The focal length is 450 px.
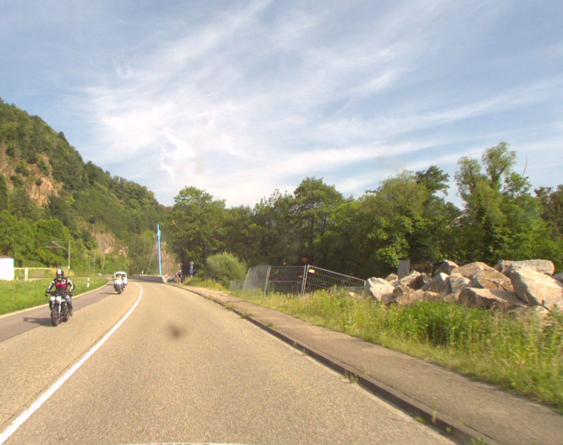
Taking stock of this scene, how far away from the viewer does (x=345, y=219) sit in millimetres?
48460

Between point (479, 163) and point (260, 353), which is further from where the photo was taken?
point (479, 163)

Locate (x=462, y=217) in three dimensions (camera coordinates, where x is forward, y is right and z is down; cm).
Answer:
(4200, 1395, -12)

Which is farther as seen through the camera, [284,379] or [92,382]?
[284,379]

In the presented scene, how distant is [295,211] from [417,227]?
2165cm

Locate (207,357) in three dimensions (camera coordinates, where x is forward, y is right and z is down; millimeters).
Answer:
(7932, -1351, 2408)

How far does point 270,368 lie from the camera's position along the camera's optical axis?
7.17 meters

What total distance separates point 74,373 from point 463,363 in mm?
5695

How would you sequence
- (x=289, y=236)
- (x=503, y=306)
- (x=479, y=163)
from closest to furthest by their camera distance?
(x=503, y=306) < (x=479, y=163) < (x=289, y=236)

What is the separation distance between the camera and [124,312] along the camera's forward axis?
17.1 m

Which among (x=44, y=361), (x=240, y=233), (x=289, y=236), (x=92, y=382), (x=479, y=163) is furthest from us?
(x=240, y=233)

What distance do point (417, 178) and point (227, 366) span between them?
41715 millimetres

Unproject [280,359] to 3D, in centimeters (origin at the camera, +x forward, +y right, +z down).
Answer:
(798, -6, 237)

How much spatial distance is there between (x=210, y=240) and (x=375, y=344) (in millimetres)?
65398

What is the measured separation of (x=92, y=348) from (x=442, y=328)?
279 inches

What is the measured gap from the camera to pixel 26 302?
1794 centimetres

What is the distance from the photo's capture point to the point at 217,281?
166 ft

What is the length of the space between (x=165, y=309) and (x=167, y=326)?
6311 millimetres

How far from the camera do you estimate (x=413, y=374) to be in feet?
21.8

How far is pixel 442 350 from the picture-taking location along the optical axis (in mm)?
8907

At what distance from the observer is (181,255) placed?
77.0 m

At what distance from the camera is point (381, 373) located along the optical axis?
6.61 metres

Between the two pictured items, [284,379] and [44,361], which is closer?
[284,379]
